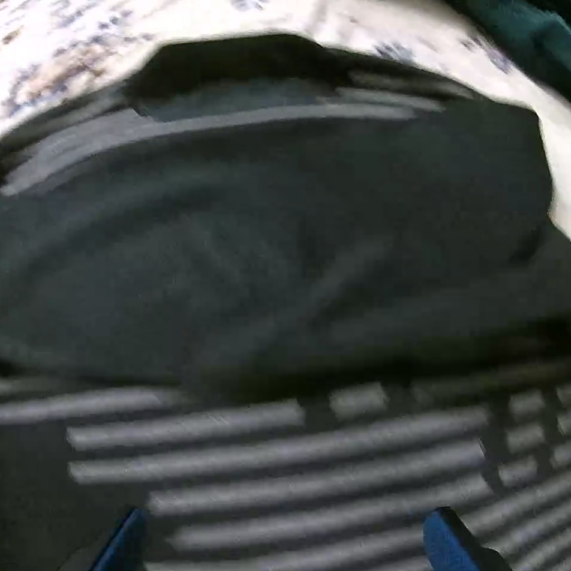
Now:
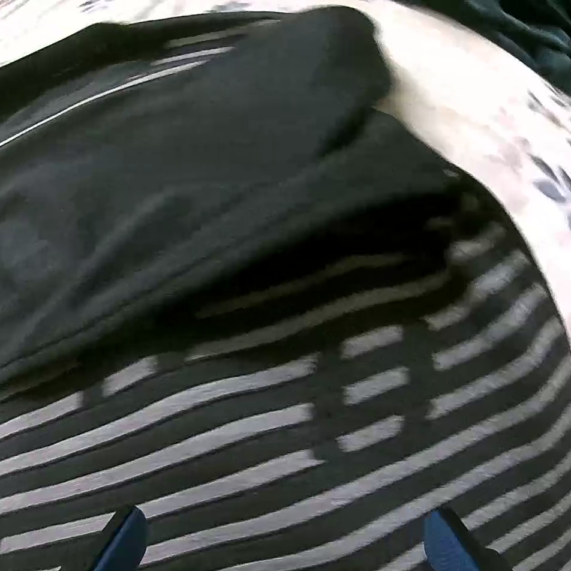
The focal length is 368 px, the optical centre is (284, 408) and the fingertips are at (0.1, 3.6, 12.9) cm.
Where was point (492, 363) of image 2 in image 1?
out of view
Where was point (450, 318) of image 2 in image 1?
[569, 391]
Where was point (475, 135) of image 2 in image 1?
out of view
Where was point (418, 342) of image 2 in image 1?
[549, 406]
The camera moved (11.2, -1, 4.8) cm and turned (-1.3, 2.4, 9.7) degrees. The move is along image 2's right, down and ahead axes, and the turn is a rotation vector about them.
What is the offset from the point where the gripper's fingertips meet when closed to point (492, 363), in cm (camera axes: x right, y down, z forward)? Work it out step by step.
Same point in image 1: out of view, so can't triangulate
Estimated depth ≈ 13.7 cm
Right of the camera ≈ 8.8 cm
Down from the camera ≈ -1.9 cm
Offset = (right, down, depth) − fingertips = (8.8, -1.9, 13.7) − (0.1, 3.6, 12.9) = (8.7, -5.5, 0.8) cm
Between the fingers? no
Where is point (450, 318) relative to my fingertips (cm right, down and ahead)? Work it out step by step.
Same point in image 1: (569, 391)
Lens distortion: too large to triangulate
Estimated depth ≈ 14.1 cm
Right of the camera ≈ 7.0 cm
Down from the camera ≈ -3.8 cm
Offset = (right, down, depth) − fingertips = (7.0, -3.8, 14.1) − (0.1, 3.6, 12.9) = (6.9, -7.4, 1.2) cm
Between the fingers? no
